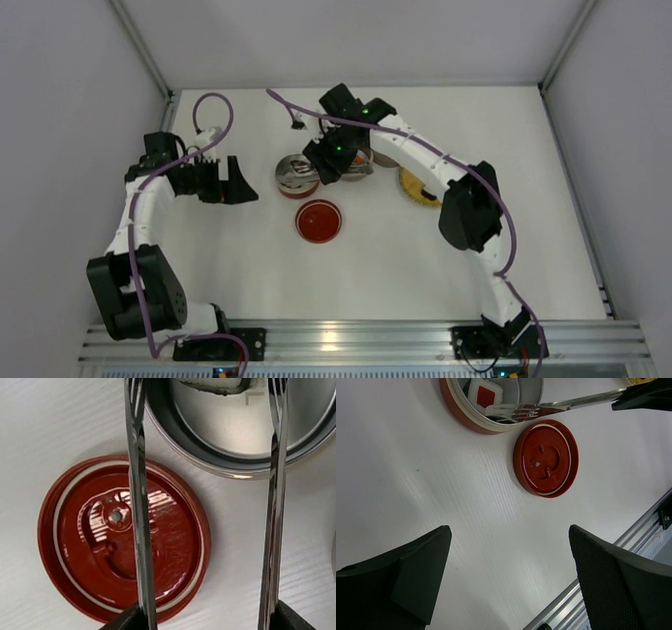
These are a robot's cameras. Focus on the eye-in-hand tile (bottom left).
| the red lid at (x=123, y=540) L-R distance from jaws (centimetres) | 6.1 left |
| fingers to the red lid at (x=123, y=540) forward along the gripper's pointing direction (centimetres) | 9.5 |
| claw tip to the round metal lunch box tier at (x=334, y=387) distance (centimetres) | 15.3 |
